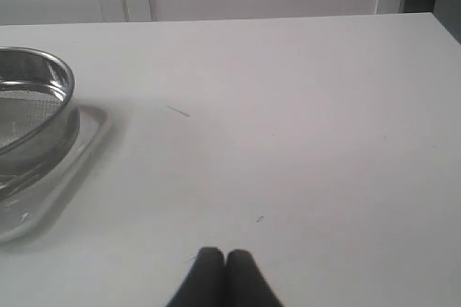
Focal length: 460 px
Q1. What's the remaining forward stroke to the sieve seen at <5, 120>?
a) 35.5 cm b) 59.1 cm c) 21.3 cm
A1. a

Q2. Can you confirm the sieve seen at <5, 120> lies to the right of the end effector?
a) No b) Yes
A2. a

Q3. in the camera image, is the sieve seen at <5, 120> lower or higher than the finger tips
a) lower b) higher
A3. b

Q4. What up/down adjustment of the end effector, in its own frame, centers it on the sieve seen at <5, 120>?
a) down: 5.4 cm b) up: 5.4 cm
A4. a

